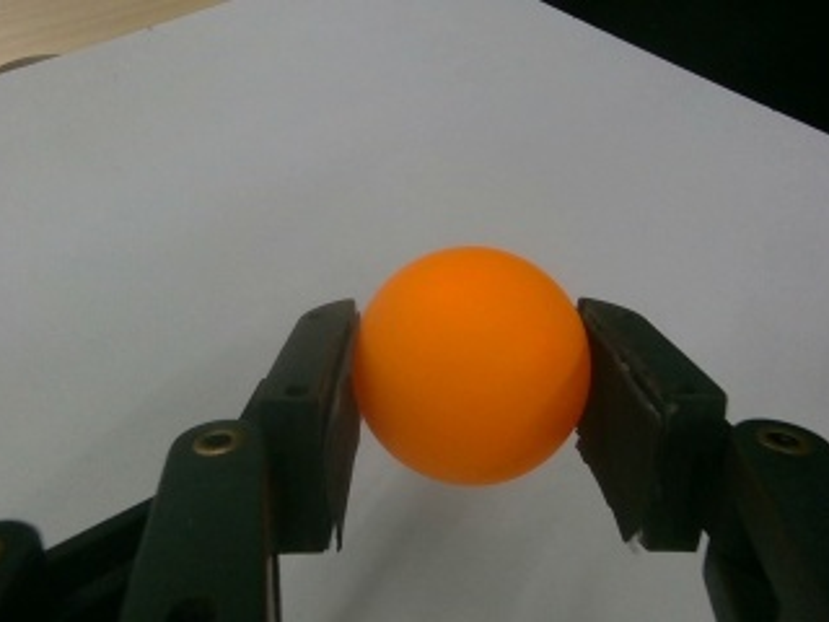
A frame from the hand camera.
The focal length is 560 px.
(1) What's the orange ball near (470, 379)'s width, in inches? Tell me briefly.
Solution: Side to side, the width of the orange ball near (470, 379) is about 1.3 inches.
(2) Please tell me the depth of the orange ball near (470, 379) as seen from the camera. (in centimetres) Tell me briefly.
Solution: Along the camera's viewing axis, the orange ball near (470, 379) is 7.0 centimetres out.
